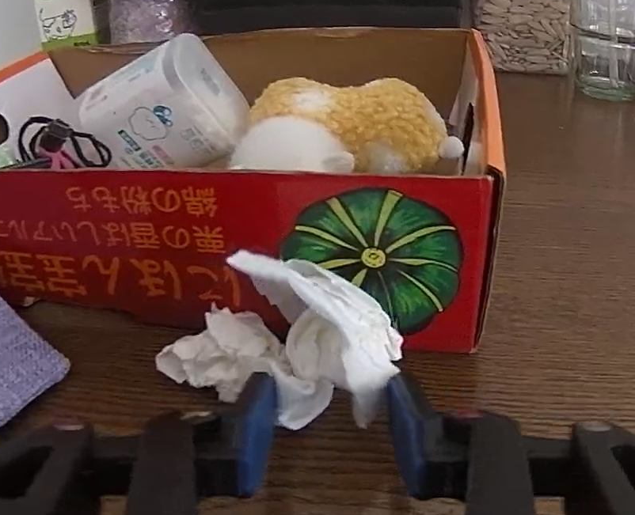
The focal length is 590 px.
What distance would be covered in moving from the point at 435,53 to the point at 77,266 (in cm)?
26.0

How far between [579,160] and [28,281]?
1.052ft

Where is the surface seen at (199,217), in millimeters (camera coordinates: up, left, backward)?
(13, 39, -192)

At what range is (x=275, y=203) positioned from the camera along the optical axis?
0.183 m

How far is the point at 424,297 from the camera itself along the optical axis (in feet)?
0.630

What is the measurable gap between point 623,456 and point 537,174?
0.911ft

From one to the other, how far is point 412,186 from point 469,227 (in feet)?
0.072

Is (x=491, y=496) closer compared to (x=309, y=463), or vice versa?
(x=491, y=496)

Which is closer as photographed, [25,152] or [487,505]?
[487,505]

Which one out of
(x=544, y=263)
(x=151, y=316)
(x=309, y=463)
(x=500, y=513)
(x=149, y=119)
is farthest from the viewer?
(x=149, y=119)

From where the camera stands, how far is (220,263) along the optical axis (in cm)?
20.1

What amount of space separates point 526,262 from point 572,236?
37mm

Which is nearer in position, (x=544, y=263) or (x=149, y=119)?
(x=544, y=263)

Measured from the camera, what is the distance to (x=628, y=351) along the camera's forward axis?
0.199 metres

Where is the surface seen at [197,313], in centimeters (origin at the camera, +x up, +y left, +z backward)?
(-2.1, 4.5, -21.9)

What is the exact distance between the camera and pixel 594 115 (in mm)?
416

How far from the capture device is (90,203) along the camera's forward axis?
198 millimetres

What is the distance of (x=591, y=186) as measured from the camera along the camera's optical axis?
0.312 m

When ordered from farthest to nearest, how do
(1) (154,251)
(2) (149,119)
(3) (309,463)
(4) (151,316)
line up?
(2) (149,119) → (4) (151,316) → (1) (154,251) → (3) (309,463)

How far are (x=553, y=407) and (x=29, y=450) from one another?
0.527 feet

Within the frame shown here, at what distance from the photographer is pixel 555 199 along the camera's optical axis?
0.301m

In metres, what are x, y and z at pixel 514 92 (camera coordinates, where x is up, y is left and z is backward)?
(0.140, -0.167, -0.467)

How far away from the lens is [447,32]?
0.350 meters
